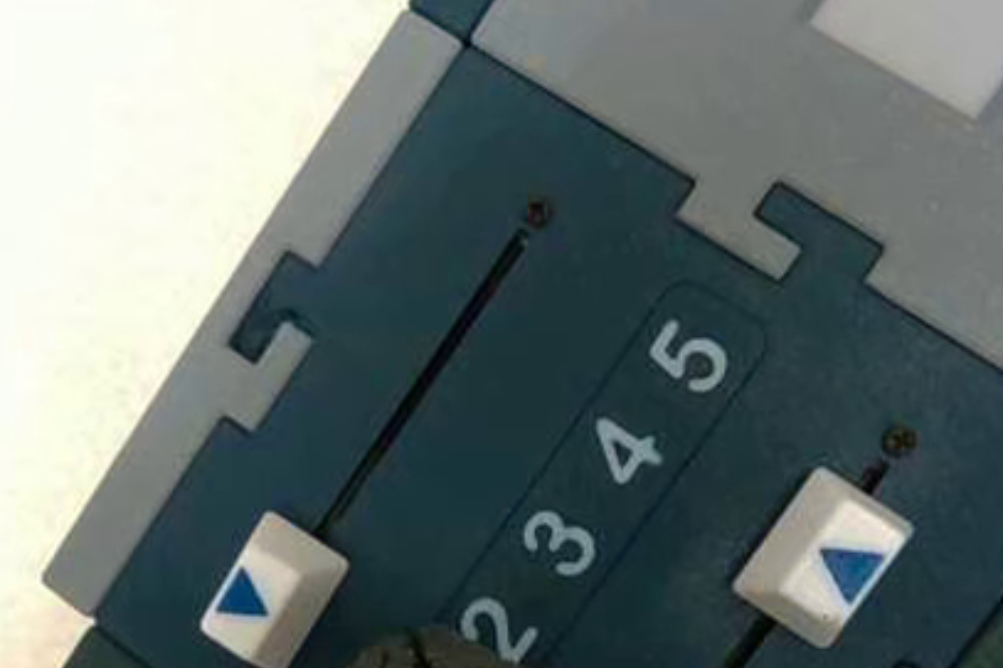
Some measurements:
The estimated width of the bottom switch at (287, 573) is 1.4 centimeters.
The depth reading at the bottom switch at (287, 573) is 14.3 centimeters.
